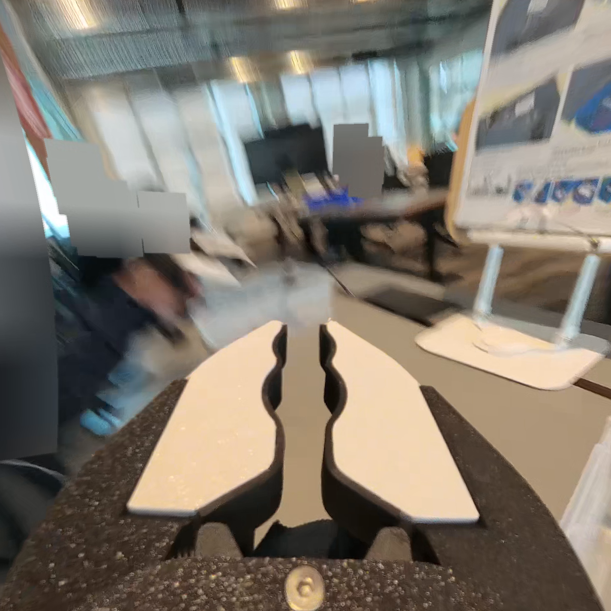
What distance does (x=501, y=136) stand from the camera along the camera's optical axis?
0.56m

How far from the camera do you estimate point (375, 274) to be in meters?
1.09

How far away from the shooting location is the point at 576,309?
0.48 metres

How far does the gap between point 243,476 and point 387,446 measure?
0.03 m

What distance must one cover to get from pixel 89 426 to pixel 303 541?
501mm

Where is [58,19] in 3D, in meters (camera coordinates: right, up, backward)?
(-2.551, 2.890, -3.913)

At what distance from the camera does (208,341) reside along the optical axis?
2.794 ft

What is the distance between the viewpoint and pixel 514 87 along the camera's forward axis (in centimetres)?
54.1

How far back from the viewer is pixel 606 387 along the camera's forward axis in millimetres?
420

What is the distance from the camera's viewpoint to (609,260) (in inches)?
107.44

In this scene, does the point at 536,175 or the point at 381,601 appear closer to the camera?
the point at 381,601

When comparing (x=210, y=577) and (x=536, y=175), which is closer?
(x=210, y=577)

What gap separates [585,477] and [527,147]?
474mm

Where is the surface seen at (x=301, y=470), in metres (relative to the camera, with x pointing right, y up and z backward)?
(-0.006, -0.202, -0.397)

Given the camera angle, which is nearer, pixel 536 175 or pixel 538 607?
pixel 538 607

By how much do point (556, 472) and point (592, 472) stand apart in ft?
0.46

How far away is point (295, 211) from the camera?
477.2cm

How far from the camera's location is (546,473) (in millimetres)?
326

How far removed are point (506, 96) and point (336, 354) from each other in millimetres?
615

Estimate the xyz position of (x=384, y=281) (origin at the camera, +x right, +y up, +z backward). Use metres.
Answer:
(0.223, 0.060, -1.006)
